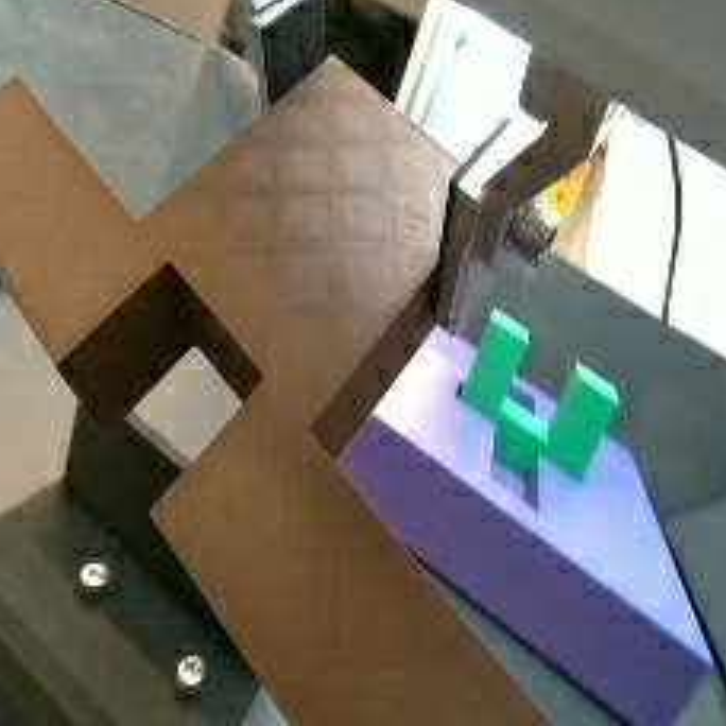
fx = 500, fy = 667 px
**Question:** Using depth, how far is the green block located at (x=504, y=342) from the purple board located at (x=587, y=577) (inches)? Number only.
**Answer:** 5.4

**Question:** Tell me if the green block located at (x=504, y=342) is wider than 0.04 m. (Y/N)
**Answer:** N.

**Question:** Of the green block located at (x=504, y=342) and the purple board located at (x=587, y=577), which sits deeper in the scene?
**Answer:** green block

